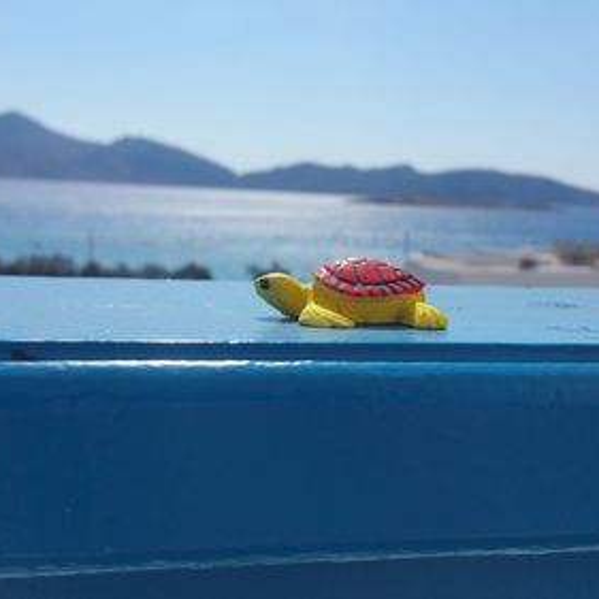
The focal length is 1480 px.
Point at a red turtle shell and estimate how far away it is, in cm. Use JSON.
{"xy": [367, 278], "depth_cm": 34.5}
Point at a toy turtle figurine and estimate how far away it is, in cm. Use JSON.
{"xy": [352, 295], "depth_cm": 34.0}
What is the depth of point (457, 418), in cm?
30.5
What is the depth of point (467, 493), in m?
0.306
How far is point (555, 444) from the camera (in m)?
0.309
